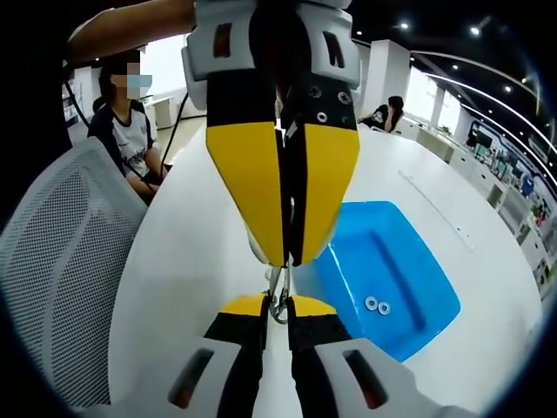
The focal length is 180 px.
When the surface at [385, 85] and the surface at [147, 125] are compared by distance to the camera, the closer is the surface at [147, 125].
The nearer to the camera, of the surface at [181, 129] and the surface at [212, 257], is the surface at [212, 257].
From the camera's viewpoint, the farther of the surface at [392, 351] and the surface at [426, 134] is the surface at [426, 134].
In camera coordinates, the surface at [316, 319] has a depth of 8 cm.
